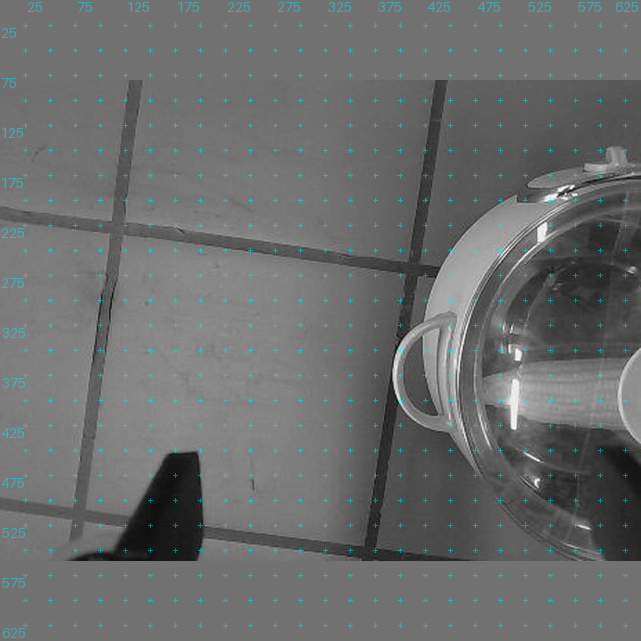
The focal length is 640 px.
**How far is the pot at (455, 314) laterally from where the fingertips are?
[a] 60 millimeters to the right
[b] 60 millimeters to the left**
a

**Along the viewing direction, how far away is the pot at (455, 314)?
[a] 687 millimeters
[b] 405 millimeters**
b

